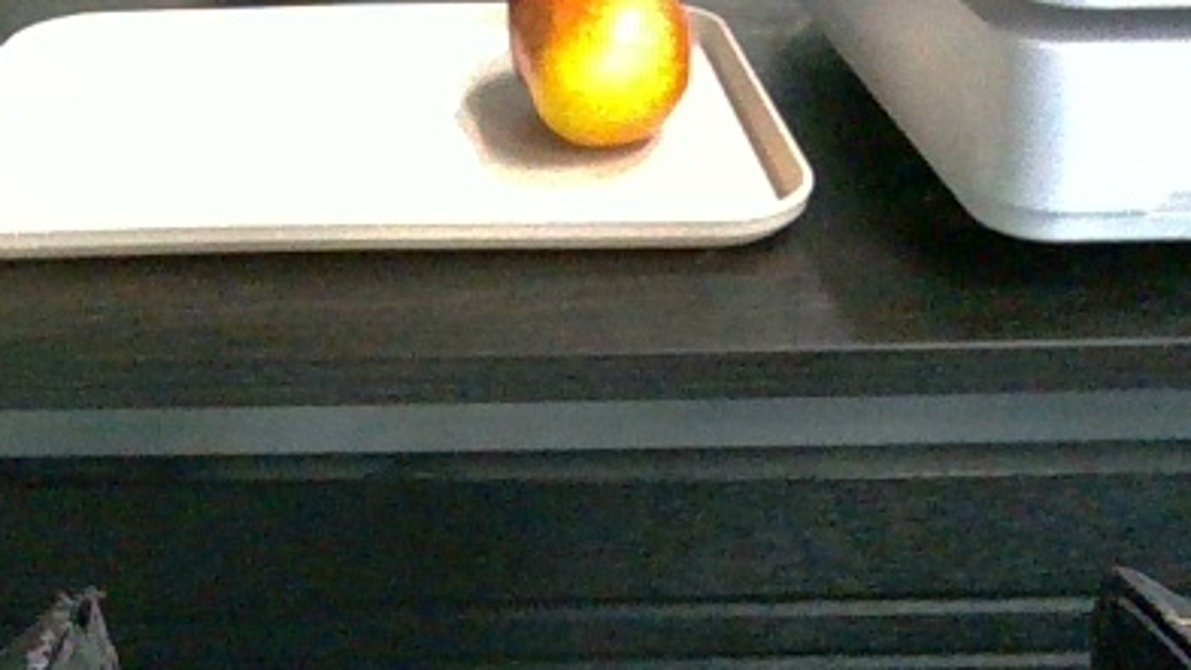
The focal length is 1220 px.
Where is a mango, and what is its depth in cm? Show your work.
Pixel: (601, 46)
Endpoints: (510, 46), (692, 46)
Apparent size = 692 - 510 = 182 px
Actual size ≈ 6.4 cm
Distance = focal length * actual size / apparent size = 1220 * 6.4 / 182 = 42.9 cm
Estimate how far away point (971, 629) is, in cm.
36.3
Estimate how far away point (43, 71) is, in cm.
52.3
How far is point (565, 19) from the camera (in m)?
0.416
